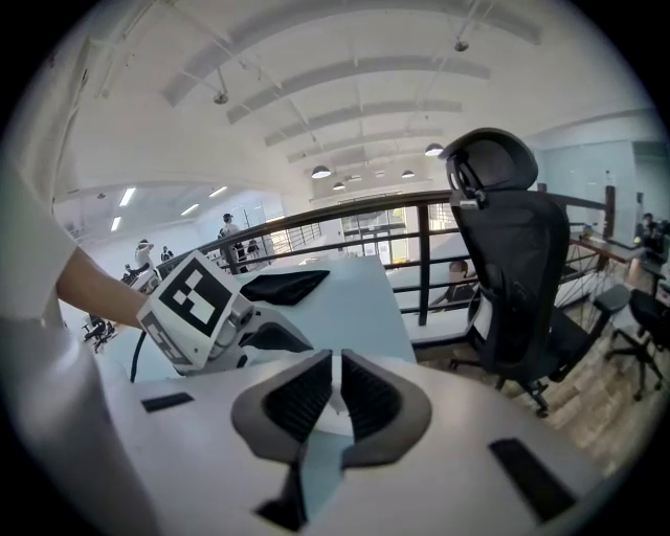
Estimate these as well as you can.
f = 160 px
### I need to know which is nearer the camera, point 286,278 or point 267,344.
point 267,344

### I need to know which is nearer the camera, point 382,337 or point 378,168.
point 382,337

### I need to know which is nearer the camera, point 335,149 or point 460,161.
point 460,161

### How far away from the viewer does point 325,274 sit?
0.578 metres

